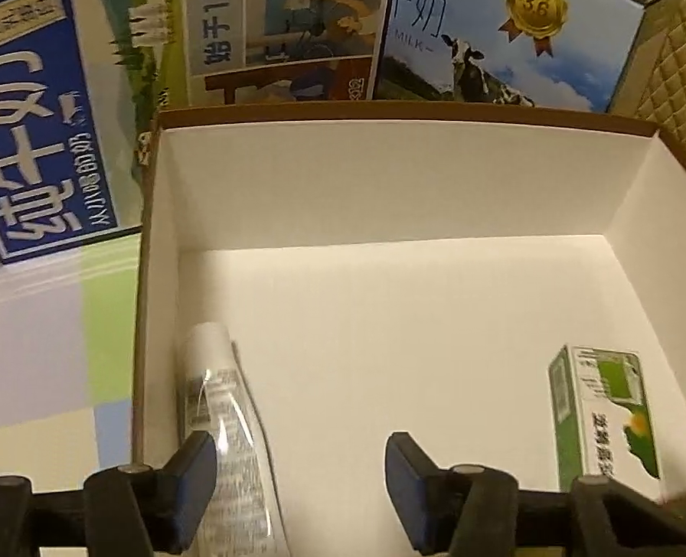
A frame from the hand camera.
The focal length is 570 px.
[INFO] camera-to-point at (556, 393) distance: 308 mm
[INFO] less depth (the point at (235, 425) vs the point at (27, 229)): the point at (235, 425)
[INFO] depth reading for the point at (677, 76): 591 mm
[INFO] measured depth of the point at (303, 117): 289 mm
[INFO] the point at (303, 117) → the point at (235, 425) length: 159 mm
